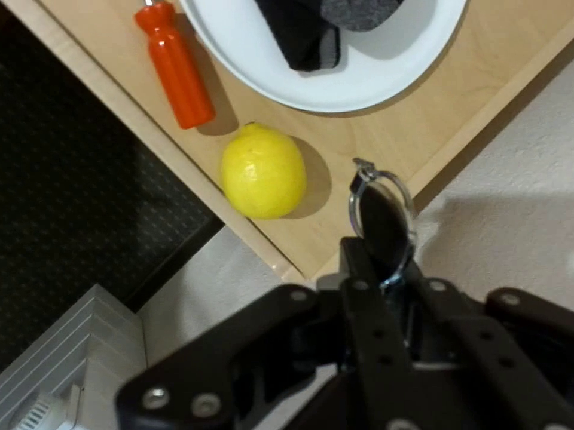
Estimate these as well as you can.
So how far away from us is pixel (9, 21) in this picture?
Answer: 90.5 cm.
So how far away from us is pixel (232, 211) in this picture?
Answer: 40.8 cm.
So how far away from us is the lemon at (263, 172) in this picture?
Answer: 32.2 cm.
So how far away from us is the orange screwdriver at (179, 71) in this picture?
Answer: 31.4 cm.
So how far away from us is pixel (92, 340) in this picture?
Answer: 72.7 cm.
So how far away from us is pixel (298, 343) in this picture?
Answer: 11.8 cm.
